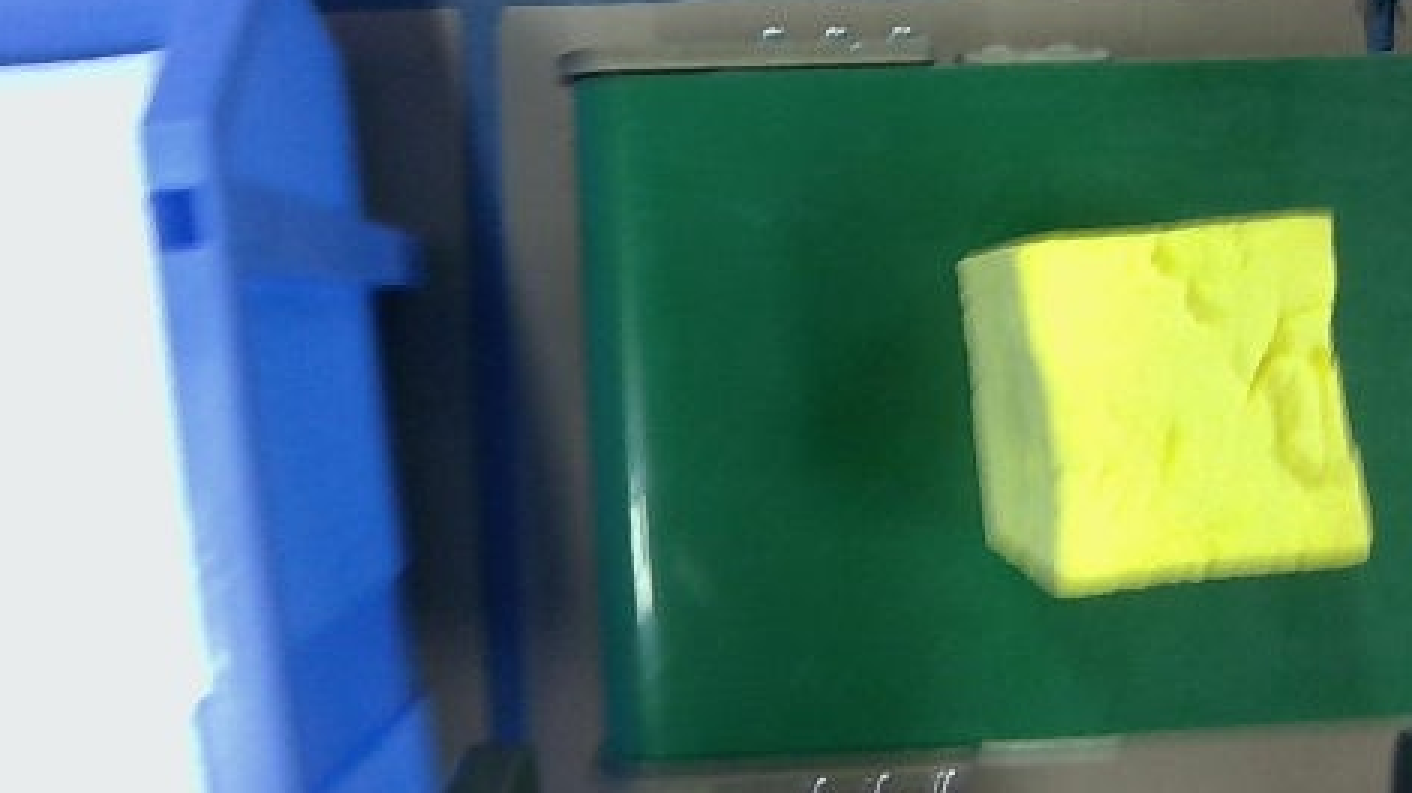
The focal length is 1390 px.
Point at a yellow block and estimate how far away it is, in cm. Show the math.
Pixel: (1170, 401)
Edge pixels: (975, 427), (1342, 384)
Apparent span = √((1342 − 975)² + (427 − 384)²) = 370 px
Real span ≈ 7.3 cm
Depth = focal length × real span ÷ apparent span = 1390 × 7.3 ÷ 370 = 27.4 cm
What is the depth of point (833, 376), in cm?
29.5
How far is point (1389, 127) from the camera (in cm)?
30.0
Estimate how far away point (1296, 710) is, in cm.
29.7
